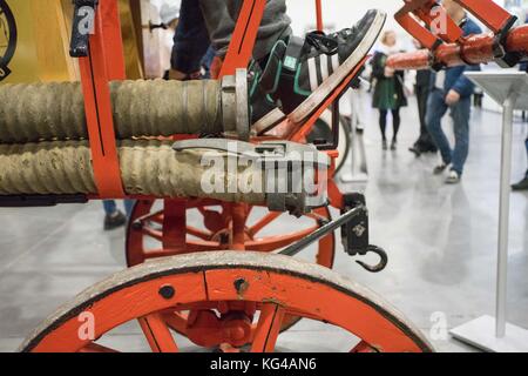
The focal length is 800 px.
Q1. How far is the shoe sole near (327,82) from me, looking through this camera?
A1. The depth is 142 cm.

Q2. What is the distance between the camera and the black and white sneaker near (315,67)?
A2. Somewhere near 142 cm.

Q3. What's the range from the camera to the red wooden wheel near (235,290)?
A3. I'd say 112 cm.

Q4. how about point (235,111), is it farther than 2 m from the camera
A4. no

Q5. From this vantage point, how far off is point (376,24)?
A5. I'd estimate 141 cm.

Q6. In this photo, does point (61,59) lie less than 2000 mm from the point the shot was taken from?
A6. yes

